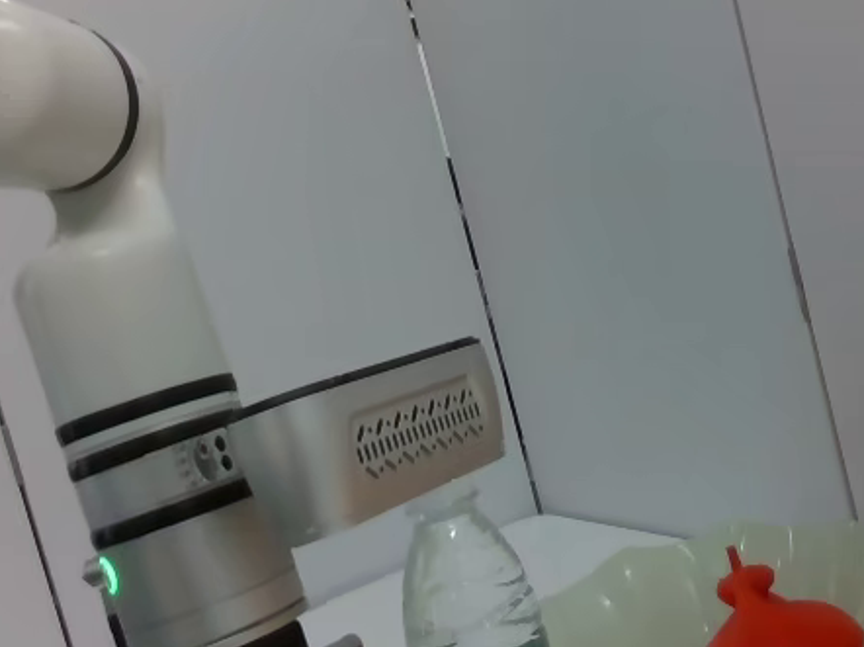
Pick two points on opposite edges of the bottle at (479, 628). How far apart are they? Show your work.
Actual size ≈ 5.9 cm
Opposite edges: (409, 646), (540, 614)
Size in pixels = √((540 - 409)² + (646 - 614)²) = 135 px
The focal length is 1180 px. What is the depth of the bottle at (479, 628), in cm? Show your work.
Depth = focal length · actual size / size in pixels = 1180 · 5.9 / 135 = 51.6 cm
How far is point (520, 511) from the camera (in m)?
1.083
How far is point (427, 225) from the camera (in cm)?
105.0
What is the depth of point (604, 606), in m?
0.672
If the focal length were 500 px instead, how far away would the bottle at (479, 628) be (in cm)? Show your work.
Depth = focal length · actual size / size in pixels = 500 · 5.9 / 135 = 21.9 cm
